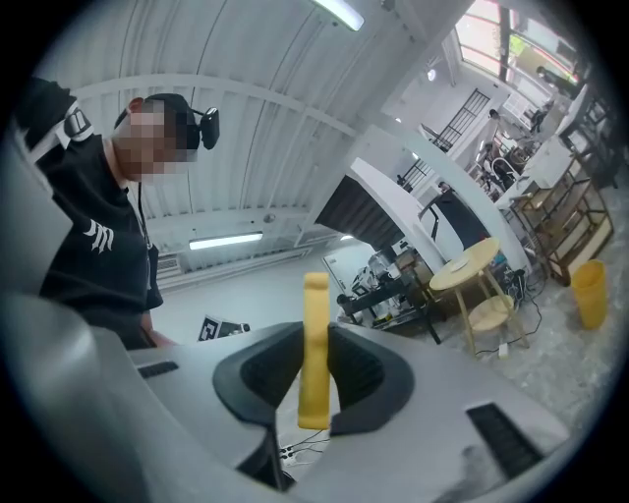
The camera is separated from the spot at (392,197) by 231 centimetres.
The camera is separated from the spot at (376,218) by 325 centimetres.
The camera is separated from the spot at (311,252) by 452 centimetres.
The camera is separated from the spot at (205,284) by 270 centimetres.
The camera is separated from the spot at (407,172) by 595 centimetres.
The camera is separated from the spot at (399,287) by 134 centimetres.
